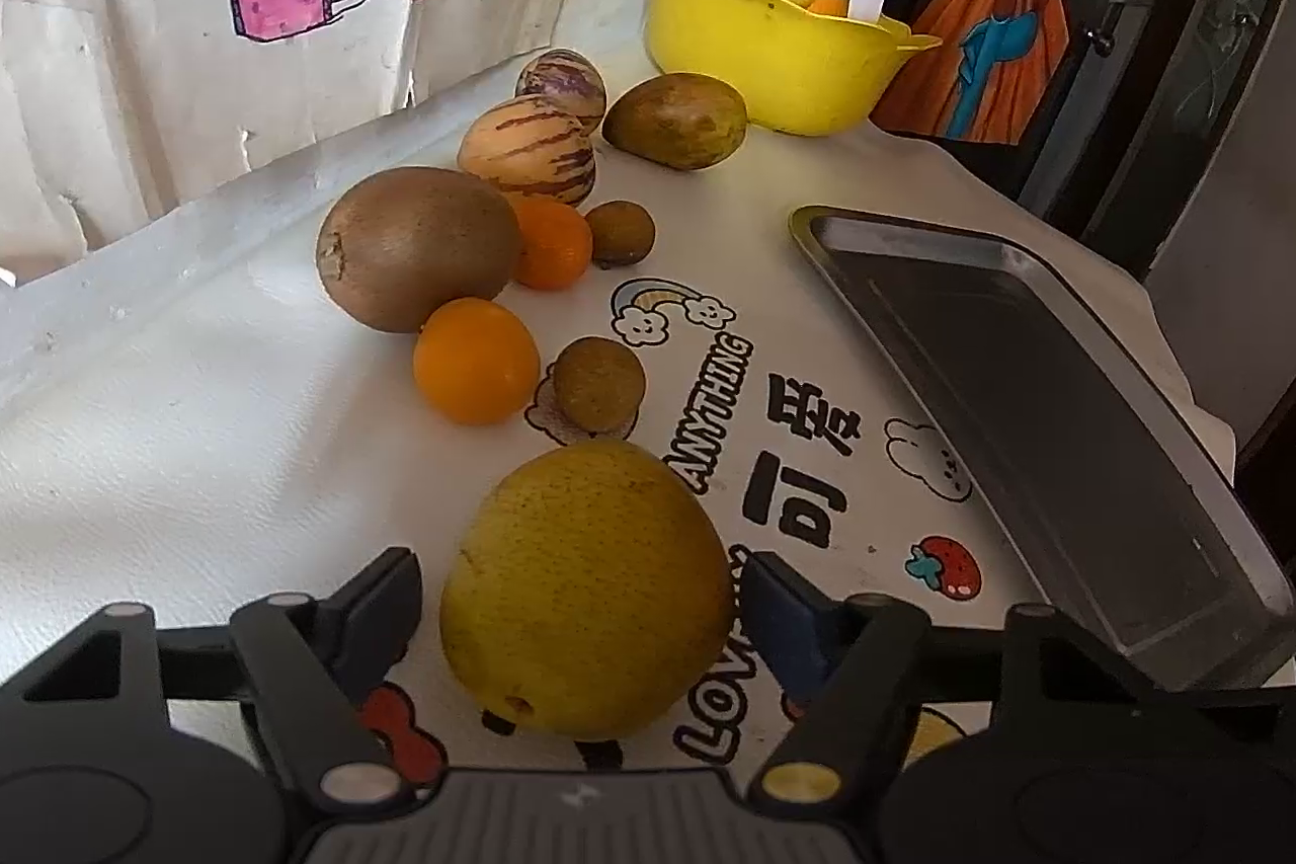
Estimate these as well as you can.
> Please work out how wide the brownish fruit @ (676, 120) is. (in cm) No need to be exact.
Edge to edge, the brownish fruit @ (676, 120) spans 7 cm.
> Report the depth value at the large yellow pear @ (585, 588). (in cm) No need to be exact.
The depth of the large yellow pear @ (585, 588) is 12 cm.
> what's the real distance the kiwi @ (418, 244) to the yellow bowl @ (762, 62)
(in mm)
A string stretched from the kiwi @ (418, 244) to the yellow bowl @ (762, 62) would measure 315 mm.
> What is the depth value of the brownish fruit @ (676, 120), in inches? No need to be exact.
Seen from the camera, the brownish fruit @ (676, 120) lies at a depth of 14 in.
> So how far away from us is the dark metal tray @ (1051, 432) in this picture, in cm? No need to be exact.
The camera sees the dark metal tray @ (1051, 432) at a depth of 29 cm.
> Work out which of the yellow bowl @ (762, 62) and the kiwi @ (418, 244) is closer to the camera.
The nearer to the camera, of the yellow bowl @ (762, 62) and the kiwi @ (418, 244), is the kiwi.
